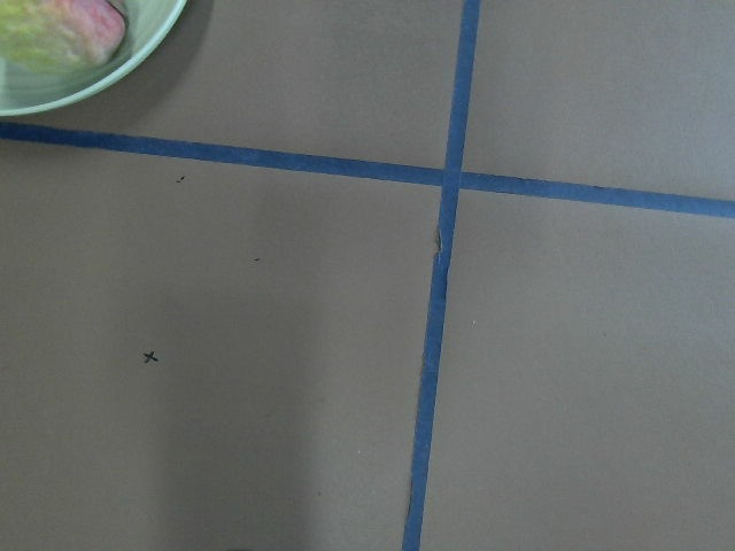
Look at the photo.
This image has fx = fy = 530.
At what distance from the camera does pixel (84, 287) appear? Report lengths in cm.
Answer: 31.4
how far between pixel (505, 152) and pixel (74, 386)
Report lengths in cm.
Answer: 29.2
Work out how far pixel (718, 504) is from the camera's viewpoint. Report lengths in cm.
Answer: 32.2
